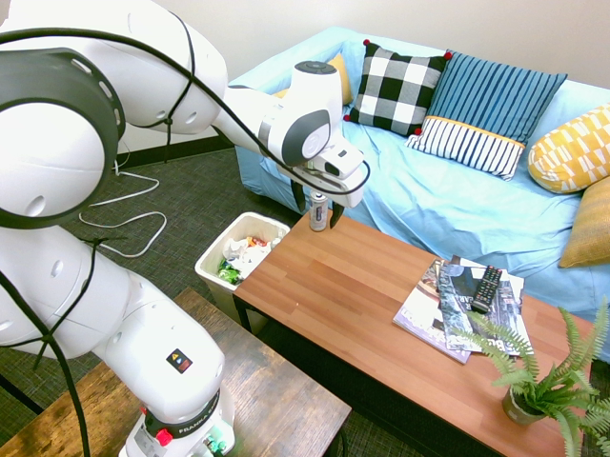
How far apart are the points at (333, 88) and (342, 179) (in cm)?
16.3
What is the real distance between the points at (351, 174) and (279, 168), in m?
0.183
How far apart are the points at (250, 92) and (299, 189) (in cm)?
26.4
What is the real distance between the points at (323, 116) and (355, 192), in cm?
17.7
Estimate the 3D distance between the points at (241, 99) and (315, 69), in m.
0.124
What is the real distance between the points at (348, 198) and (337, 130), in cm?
13.0
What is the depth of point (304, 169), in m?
0.762
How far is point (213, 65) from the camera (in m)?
0.360
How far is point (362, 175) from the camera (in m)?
0.715
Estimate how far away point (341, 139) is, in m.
0.709
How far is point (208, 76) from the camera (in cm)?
36.1
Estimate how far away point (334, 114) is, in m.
0.634
